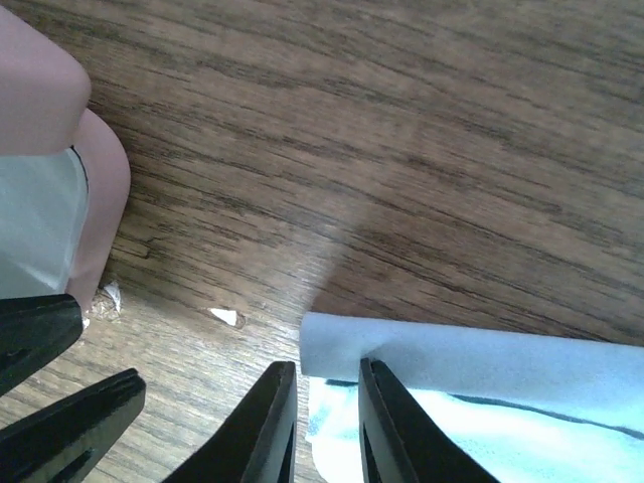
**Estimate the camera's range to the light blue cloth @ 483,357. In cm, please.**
8.8 centimetres

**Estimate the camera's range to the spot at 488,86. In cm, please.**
7.4 centimetres

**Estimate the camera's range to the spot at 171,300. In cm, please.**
11.2 centimetres

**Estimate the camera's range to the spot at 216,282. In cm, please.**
10.6 centimetres

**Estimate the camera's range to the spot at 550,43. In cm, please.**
6.9 centimetres

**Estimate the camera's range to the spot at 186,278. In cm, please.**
10.8 centimetres

